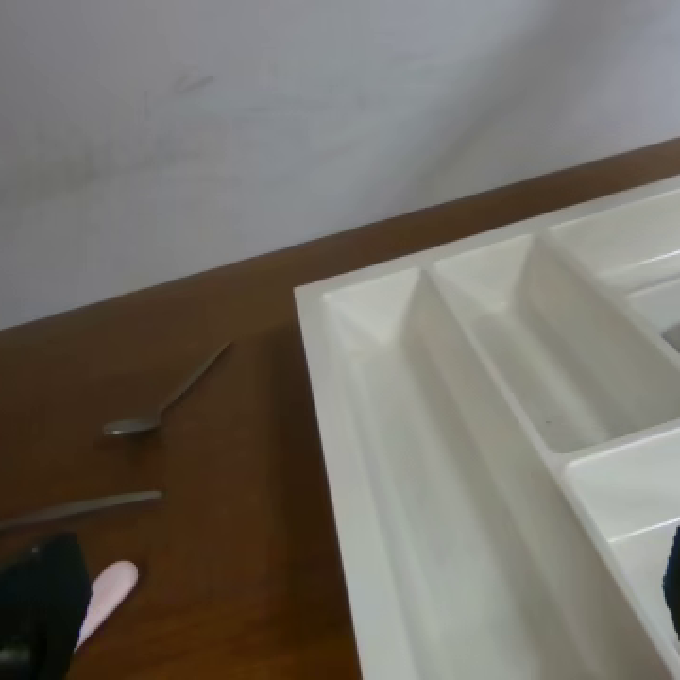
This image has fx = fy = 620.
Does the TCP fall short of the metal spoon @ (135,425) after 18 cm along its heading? yes
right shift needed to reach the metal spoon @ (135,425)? no
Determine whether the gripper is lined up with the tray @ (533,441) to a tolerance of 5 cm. no
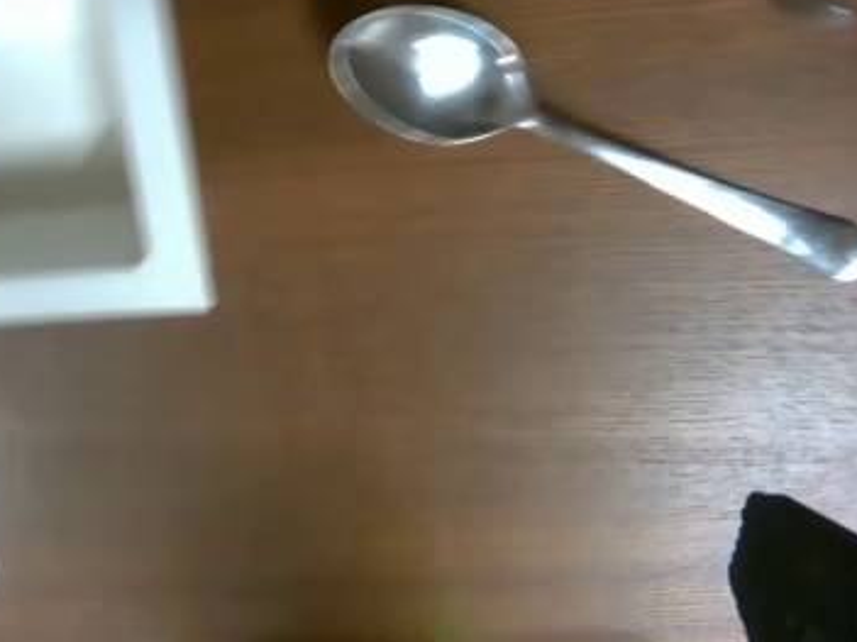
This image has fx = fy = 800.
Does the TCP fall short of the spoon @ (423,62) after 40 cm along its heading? no
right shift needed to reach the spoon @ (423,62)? yes
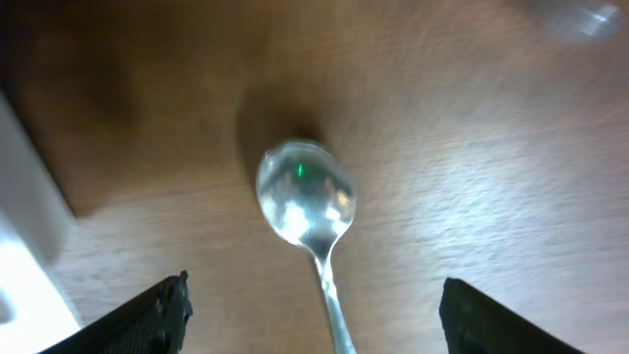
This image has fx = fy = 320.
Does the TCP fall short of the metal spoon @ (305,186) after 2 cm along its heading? yes
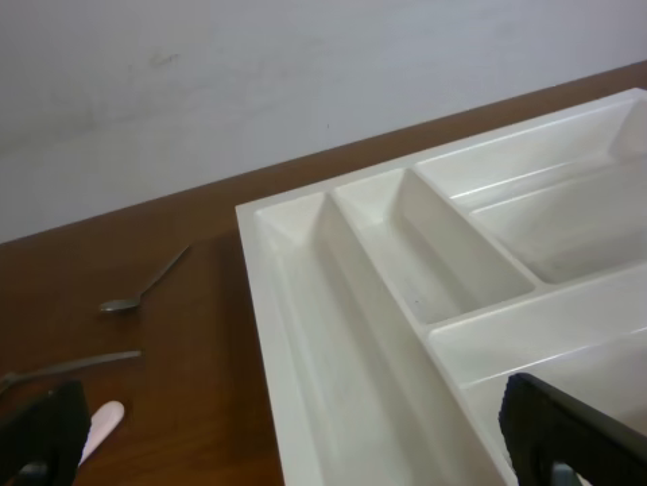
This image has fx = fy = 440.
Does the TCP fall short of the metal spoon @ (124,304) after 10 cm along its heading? yes
